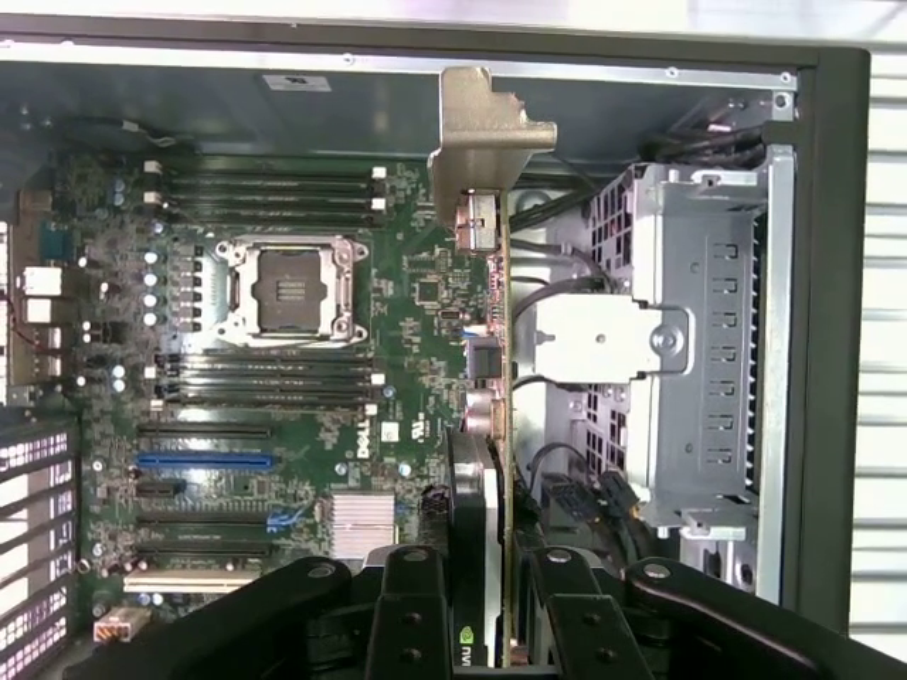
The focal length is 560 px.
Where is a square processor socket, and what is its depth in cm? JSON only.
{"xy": [291, 282], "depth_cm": 37.6}
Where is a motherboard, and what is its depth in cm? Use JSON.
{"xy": [269, 315], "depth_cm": 37.6}
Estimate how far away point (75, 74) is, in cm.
24.9
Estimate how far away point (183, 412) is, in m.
0.377
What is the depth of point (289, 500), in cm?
38.1
